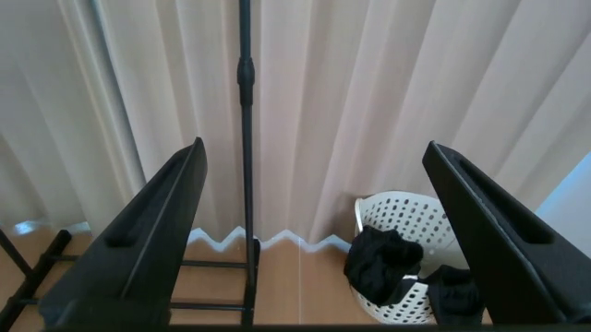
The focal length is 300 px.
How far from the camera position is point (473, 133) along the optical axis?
0.915 meters

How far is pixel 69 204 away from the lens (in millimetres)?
1149

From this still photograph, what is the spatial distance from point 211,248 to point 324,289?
1.576ft

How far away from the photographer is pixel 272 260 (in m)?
1.231

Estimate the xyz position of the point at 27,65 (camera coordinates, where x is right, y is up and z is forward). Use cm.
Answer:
(-67.6, 25.5, 75.1)

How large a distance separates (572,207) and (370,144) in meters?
0.700

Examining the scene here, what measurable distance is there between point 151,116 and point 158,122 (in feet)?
0.088

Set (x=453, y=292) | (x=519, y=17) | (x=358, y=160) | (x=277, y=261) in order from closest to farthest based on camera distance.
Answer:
(x=519, y=17) < (x=453, y=292) < (x=358, y=160) < (x=277, y=261)

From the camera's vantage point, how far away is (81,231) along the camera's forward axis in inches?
48.70

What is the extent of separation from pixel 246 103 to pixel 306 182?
525mm

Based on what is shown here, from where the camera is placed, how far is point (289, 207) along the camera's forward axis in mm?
1218

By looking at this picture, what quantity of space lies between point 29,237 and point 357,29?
1.452 metres

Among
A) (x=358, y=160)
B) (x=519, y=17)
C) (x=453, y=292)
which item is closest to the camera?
(x=519, y=17)

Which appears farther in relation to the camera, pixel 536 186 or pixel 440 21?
pixel 536 186

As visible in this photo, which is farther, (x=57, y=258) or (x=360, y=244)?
(x=57, y=258)

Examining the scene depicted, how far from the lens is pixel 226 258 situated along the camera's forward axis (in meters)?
1.212

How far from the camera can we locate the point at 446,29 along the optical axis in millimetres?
709

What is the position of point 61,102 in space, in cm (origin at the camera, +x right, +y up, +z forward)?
(-66.2, 18.2, 84.4)

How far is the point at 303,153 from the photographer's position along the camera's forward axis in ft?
3.363

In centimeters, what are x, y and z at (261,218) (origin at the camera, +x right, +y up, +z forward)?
(-12.6, -19.4, 114.8)

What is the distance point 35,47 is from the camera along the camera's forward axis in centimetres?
74.1

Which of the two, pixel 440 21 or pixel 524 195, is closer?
pixel 440 21

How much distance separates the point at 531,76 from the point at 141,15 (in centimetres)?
99.8
